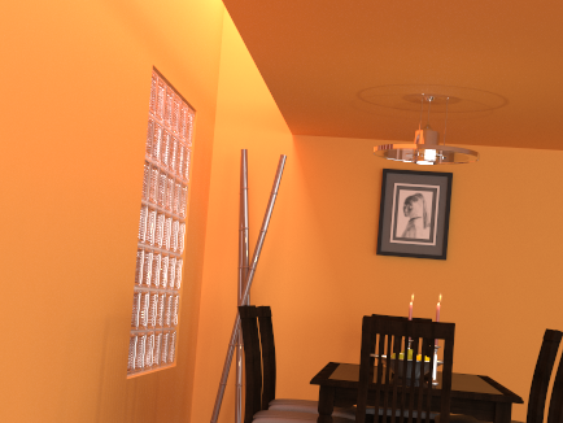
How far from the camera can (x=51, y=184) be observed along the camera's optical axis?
3290 millimetres

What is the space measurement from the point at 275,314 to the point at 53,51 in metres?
3.10

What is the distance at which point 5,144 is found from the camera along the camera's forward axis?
2.88m

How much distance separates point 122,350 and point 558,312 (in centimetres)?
259

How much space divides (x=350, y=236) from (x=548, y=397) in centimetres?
130

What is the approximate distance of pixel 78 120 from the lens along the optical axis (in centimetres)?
353

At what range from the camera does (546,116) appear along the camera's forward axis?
5.08 meters

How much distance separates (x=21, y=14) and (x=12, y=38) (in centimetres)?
9

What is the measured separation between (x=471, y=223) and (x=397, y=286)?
50cm

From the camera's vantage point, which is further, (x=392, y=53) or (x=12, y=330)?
(x=392, y=53)

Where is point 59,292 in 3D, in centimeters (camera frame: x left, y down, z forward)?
(67, 25, 344)

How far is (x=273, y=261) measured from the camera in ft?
20.1

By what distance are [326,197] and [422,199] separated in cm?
50

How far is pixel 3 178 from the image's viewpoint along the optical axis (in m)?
2.88

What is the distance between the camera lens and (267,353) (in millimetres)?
4640

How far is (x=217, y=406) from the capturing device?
5.76 meters

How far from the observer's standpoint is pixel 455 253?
19.8 feet

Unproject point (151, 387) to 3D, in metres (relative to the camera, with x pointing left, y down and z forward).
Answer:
(0.57, 0.76, 4.95)

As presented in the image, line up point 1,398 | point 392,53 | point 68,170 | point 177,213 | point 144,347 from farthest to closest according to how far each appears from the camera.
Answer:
point 177,213, point 144,347, point 392,53, point 68,170, point 1,398

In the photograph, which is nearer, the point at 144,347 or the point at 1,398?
the point at 1,398

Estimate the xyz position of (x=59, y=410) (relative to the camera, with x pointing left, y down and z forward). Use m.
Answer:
(0.69, 0.62, 3.52)

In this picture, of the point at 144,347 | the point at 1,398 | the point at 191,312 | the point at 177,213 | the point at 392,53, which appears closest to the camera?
the point at 1,398

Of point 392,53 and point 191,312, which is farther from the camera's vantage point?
point 191,312
